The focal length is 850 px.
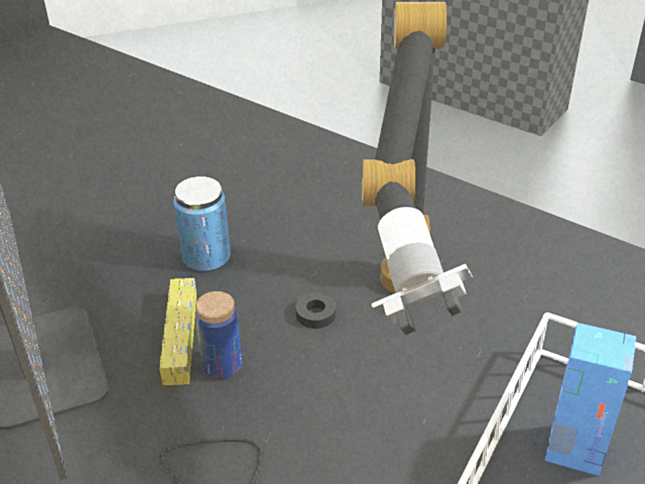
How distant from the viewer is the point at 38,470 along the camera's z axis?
1.174 metres

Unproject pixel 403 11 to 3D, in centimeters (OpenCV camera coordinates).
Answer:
(11.2, -31.7, 116.3)

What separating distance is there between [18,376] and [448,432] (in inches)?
25.84

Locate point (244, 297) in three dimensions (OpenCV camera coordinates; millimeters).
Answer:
(-133, 96, 1445)

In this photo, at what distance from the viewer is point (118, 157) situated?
1.792 metres

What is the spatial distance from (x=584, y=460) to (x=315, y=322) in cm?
46.1

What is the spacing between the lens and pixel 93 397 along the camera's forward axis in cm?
126.2

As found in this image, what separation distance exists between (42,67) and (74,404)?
1.154 meters

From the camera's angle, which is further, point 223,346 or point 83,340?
point 83,340

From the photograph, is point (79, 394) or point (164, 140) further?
point (164, 140)

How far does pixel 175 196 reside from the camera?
1.424 meters

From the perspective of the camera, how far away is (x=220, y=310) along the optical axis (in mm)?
1228

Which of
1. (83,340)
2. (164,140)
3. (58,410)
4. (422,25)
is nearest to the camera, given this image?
(422,25)

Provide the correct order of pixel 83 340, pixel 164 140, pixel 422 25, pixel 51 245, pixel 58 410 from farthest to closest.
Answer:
pixel 164 140 > pixel 51 245 > pixel 83 340 > pixel 58 410 > pixel 422 25

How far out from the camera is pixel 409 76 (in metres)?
1.152

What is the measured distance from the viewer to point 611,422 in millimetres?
1088

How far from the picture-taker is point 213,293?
125.6cm

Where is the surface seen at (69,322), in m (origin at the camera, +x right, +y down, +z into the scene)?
(-0.416, 0.132, 1.390)

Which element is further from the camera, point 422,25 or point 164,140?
point 164,140

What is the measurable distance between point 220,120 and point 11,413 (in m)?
0.879

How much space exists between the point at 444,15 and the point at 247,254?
587mm

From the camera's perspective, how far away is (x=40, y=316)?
1.402 m

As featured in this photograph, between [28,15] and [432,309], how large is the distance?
58.36 inches
